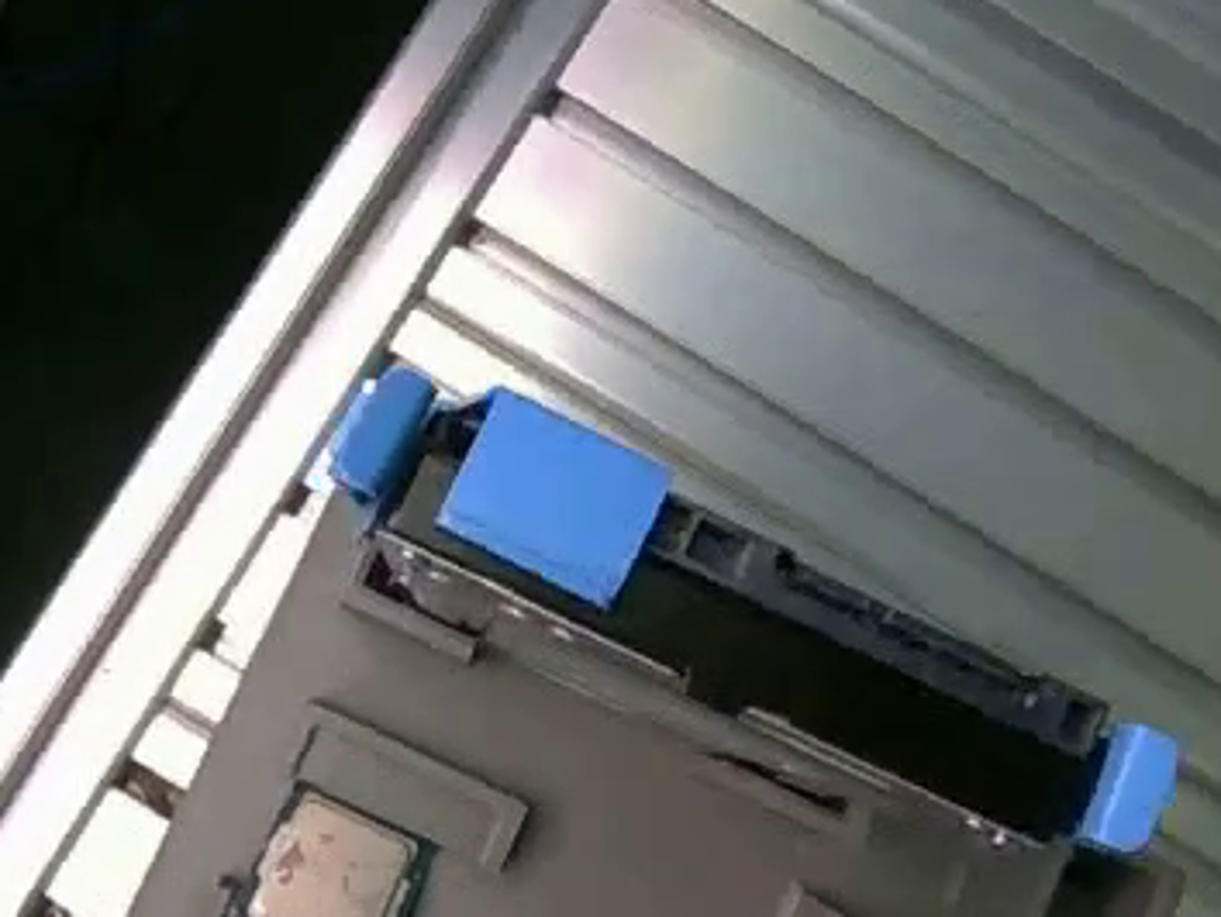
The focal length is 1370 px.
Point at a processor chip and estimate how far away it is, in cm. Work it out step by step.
Position in the image: (336, 870)
Edges: (268, 849), (401, 913)
Apparent size = sqrt((401 - 268)^2 + (913 - 849)^2) = 148 px
Physical size ≈ 3.5 cm
Distance = focal length * physical size / apparent size = 1370 * 3.5 / 148 = 32.4 cm
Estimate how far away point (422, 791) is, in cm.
32.2
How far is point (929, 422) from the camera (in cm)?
34.3
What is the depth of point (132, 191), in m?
1.165
